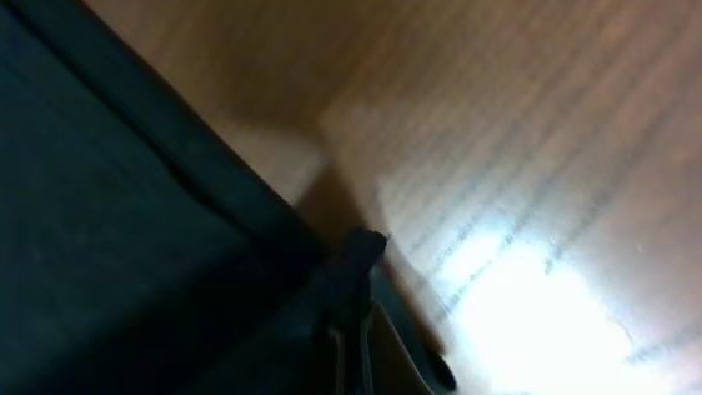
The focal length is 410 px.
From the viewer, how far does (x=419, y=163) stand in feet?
0.418

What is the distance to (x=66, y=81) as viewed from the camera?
0.127 metres

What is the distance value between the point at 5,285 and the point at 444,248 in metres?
0.166

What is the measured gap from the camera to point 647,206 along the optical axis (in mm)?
126

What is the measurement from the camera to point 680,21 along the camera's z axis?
4.24 inches

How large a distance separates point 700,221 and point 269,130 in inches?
5.46

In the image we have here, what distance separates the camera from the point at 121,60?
123mm

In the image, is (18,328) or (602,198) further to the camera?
(18,328)

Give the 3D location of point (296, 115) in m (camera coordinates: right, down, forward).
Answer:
(-0.017, -0.025, 0.125)

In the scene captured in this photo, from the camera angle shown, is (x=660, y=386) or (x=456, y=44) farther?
(x=660, y=386)

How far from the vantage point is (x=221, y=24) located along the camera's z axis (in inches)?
4.63

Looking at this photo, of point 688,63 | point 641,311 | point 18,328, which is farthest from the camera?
point 18,328

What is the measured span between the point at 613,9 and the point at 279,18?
9.3 cm

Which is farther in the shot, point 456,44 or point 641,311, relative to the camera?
point 641,311

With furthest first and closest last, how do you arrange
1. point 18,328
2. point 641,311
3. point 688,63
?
point 18,328, point 641,311, point 688,63

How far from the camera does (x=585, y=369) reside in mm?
149

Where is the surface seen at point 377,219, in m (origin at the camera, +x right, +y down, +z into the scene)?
(0.009, 0.007, 0.135)

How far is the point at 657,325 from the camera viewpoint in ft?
0.461

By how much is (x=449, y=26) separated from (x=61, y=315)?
0.176 metres

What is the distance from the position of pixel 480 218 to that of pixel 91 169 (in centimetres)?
13.1

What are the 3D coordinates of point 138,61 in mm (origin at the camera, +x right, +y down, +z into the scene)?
(-66, -42, 123)

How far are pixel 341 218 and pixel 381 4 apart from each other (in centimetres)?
6.7

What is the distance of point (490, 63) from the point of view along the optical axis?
115mm
